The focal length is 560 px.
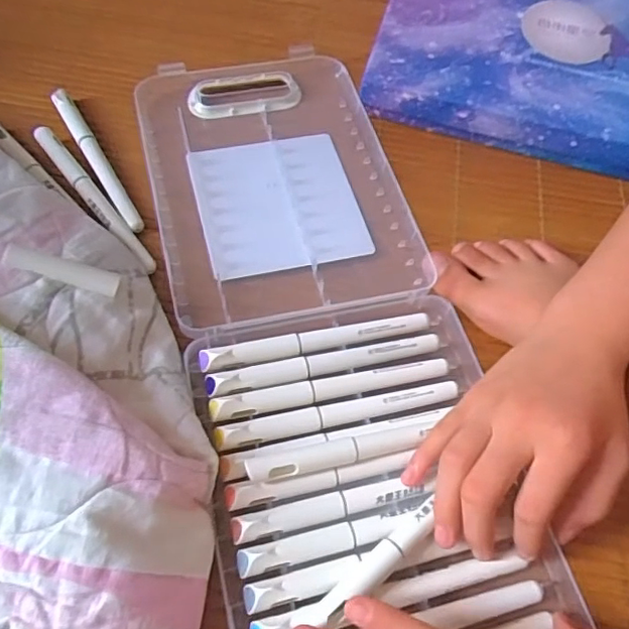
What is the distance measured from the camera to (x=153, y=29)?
1.470ft

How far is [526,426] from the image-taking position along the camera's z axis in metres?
0.243

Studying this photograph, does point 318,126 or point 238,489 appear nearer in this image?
point 238,489

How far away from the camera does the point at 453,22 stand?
0.414 m

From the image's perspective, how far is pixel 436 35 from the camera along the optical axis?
0.409 m

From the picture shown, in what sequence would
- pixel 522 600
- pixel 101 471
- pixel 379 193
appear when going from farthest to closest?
pixel 379 193
pixel 522 600
pixel 101 471

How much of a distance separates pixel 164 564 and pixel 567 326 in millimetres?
214

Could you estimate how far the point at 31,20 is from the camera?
44.6 cm

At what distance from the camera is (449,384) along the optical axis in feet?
1.005

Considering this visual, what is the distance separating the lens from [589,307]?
10.76 inches

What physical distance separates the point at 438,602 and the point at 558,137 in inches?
11.98

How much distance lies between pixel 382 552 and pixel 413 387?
9.2 centimetres

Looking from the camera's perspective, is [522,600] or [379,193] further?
[379,193]

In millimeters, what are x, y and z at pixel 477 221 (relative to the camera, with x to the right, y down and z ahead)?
(111, -64, 381)

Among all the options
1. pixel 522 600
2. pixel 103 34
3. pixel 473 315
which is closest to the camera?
pixel 522 600

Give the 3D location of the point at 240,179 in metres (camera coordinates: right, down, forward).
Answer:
(-0.050, -0.092, 0.379)

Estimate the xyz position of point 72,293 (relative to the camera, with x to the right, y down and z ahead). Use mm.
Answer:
(-123, -10, 283)

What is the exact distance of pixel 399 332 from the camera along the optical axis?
0.321 metres

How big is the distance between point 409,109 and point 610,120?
13.5cm

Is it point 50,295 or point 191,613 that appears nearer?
point 191,613

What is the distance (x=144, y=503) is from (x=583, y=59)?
411mm

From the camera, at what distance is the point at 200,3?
465 mm

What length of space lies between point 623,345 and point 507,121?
0.632 feet
